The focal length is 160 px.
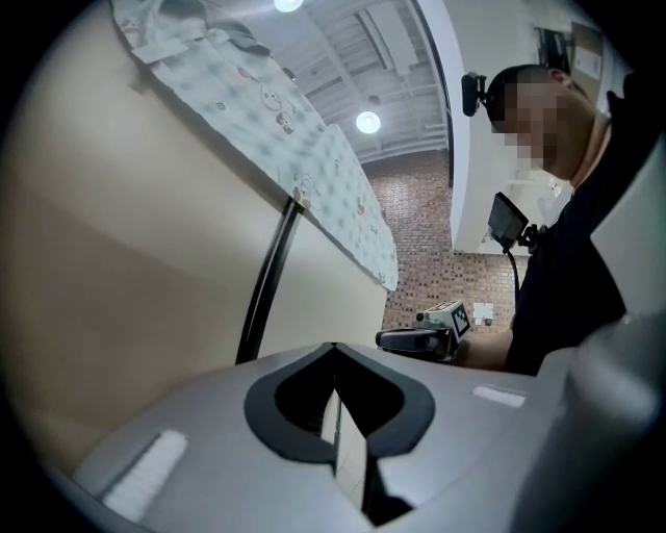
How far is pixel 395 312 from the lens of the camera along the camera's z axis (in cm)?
234.9

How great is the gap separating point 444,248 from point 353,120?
152.31 inches

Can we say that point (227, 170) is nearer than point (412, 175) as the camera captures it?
Yes

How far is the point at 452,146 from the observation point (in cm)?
176.6

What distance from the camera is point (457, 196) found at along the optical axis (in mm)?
1558

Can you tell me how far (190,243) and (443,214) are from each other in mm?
3308

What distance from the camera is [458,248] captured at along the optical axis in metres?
2.074

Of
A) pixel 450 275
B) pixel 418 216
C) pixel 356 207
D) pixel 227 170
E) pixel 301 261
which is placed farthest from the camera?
pixel 418 216

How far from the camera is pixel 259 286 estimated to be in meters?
0.271

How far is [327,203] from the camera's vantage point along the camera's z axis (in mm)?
408

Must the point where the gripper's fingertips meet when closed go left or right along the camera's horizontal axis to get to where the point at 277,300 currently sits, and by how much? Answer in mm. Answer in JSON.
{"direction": "left", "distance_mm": 120}

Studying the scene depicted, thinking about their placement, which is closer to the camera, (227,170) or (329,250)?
(227,170)

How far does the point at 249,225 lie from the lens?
25.4 cm

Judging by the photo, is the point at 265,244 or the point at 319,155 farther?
the point at 319,155

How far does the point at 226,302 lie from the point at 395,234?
3000 millimetres

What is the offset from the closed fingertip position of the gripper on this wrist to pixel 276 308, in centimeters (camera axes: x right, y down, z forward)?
(-12.2, 3.3, 19.0)

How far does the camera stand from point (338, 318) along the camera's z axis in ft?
1.631

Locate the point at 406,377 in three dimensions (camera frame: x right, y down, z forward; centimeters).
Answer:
(3.4, 5.2, 6.1)

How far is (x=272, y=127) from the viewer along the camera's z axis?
0.262 meters

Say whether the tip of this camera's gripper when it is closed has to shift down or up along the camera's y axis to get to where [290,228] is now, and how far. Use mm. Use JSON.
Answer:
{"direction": "up", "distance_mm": 135}

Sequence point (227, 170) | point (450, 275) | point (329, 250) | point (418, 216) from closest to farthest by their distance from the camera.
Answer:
point (227, 170) < point (329, 250) < point (450, 275) < point (418, 216)

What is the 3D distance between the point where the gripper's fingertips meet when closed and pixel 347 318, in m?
0.459

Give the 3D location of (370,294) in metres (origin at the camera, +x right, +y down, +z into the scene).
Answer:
(0.186, 0.139, 0.754)

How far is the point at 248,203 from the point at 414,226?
301.1 centimetres

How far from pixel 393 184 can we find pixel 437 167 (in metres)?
1.126

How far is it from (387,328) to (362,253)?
2.152 m

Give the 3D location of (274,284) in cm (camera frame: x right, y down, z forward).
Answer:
(-11.6, 3.7, 29.7)
